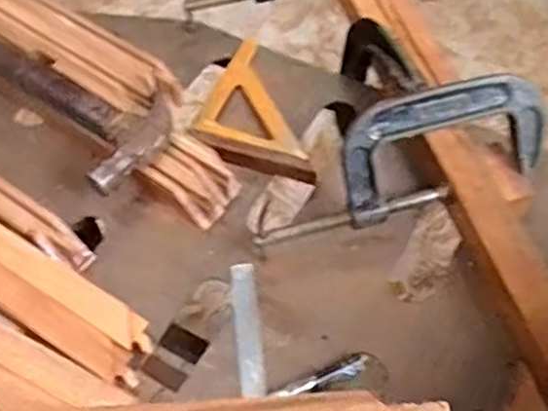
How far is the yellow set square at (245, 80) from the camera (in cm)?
70.5
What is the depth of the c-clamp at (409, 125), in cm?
61.2
